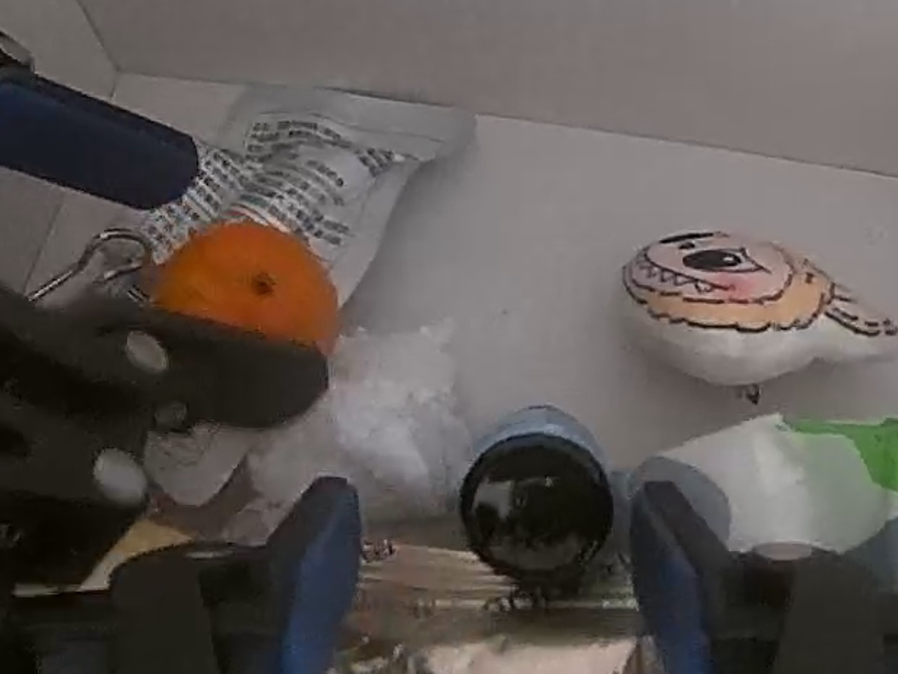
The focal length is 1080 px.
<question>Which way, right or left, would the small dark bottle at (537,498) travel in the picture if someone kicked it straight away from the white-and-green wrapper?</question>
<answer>left</answer>
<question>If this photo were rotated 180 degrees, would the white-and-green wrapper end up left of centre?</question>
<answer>yes</answer>
